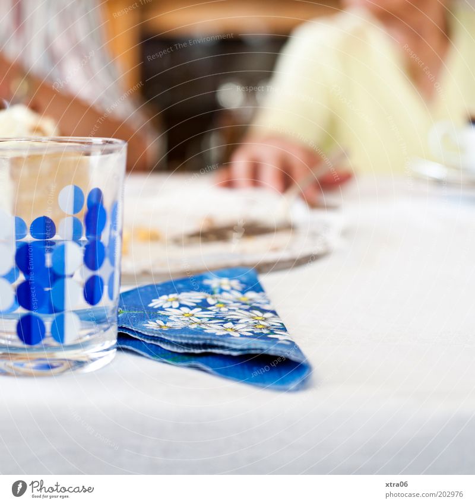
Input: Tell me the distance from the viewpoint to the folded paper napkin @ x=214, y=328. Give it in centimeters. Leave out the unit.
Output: 56.5
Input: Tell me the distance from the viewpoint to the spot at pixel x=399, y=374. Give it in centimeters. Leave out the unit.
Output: 53.6
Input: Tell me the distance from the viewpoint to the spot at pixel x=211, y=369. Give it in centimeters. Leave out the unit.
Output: 53.8
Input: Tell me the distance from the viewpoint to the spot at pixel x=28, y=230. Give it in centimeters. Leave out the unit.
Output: 53.2
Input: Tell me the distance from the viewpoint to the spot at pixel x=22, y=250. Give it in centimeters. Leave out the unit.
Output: 53.1
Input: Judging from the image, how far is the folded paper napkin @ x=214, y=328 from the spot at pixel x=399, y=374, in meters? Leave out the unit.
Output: 0.123
